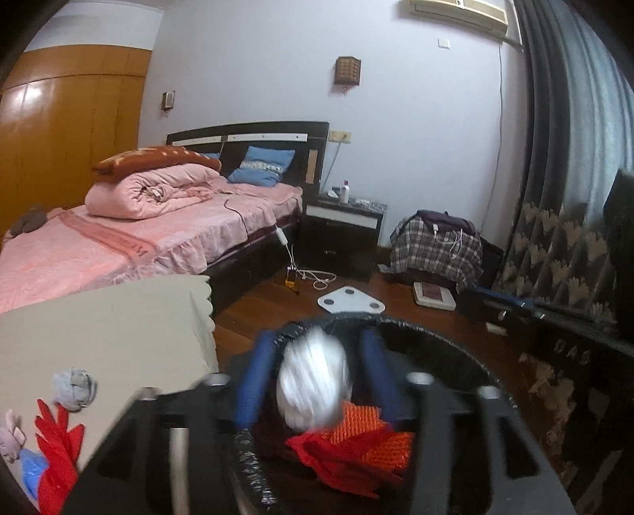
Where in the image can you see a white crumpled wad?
(315, 386)

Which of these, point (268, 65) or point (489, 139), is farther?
point (268, 65)

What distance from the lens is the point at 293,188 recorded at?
67.16 inches

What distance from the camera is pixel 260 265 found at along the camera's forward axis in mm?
1364

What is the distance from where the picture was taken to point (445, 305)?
1.306m

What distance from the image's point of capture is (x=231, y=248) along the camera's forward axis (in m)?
1.121

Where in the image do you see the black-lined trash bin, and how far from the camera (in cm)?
[456, 349], 30.0 cm

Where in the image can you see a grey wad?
(75,388)

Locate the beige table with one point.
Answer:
[99, 325]

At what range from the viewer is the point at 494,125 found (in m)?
1.160

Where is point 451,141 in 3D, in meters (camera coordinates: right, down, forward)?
(0.941, -0.906, 1.339)

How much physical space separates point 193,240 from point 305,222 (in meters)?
0.809

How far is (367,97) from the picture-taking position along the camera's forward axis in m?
1.413

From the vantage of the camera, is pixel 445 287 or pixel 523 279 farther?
pixel 445 287

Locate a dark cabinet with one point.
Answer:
(575, 357)

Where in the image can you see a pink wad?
(12, 436)

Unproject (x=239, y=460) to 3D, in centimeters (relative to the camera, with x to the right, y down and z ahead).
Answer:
(-5.8, 14.3, 13.4)

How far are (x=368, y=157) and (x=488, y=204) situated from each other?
95.8 centimetres

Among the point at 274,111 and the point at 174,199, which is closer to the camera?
the point at 174,199

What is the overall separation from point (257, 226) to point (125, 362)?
111.7 centimetres

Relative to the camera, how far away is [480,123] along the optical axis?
1197 mm

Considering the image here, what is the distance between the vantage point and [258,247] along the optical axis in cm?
129.9

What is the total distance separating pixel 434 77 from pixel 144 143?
3361 millimetres
